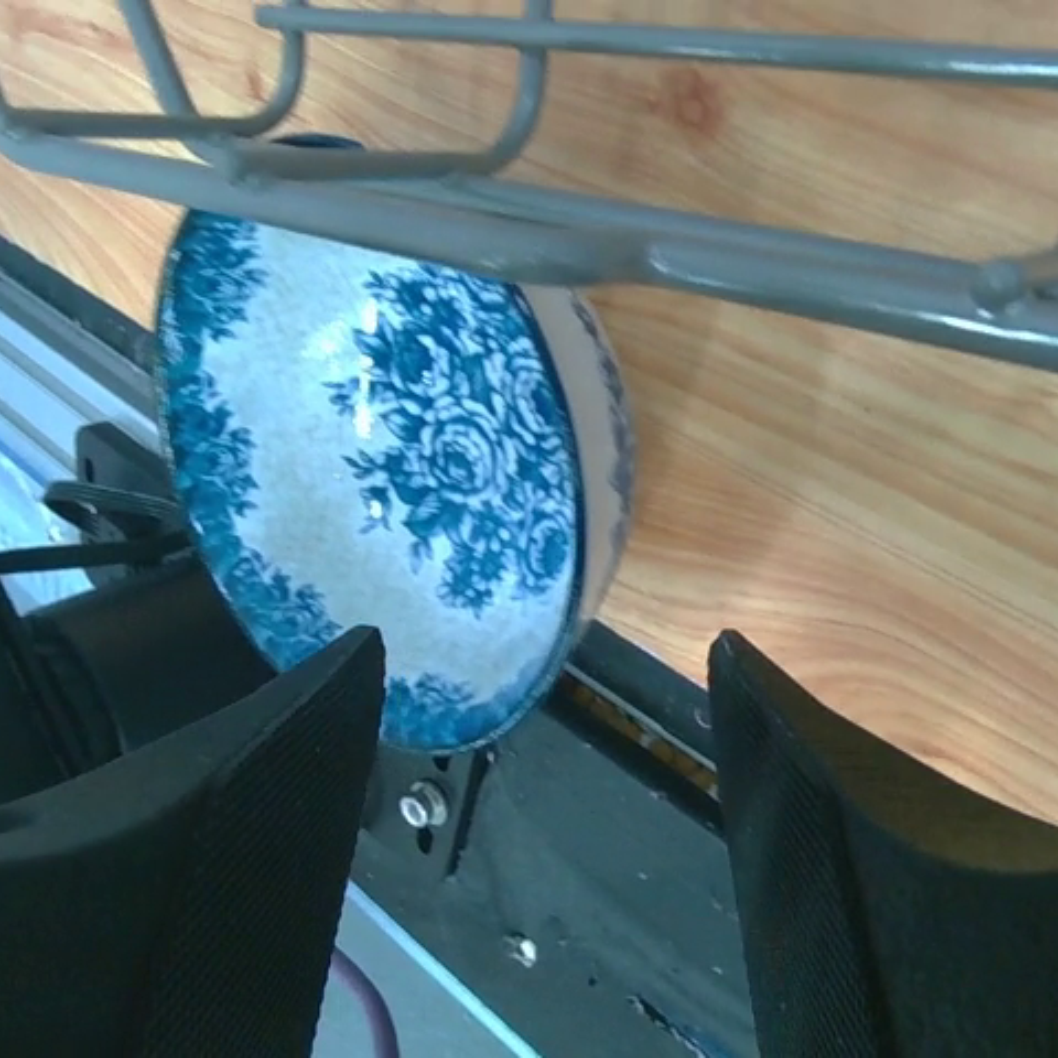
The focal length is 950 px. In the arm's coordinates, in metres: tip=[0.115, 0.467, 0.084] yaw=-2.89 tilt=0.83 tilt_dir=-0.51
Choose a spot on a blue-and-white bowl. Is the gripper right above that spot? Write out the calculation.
Blue-and-white bowl: at (400, 439)
Going straight down, the gripper lands at: (604, 615)
Error right in the image ≈ -0.086 m
Error up in the image ≈ 0.011 m
Image right, in the arm's axes = (cos(yaw), sin(yaw)) = (cos(-2.89), sin(-2.89)) = (-0.969, -0.249)
Image up, in the arm's axes = (-sin(yaw), cos(yaw)) = (0.249, -0.969)
Move = error right · image right + error up · image up = -0.086 · (-0.969, -0.249) + 0.011 · (0.249, -0.969) = (0.086, 0.011) m
Goal = tip + move = (0.115, 0.467) + (0.086, 0.011) = (0.201, 0.478) m
Length of the move = √(0.086² + 0.011²) = 0.087 m
Lined up (within 0.02 m)? 0.087 ≥ 0.02, so no
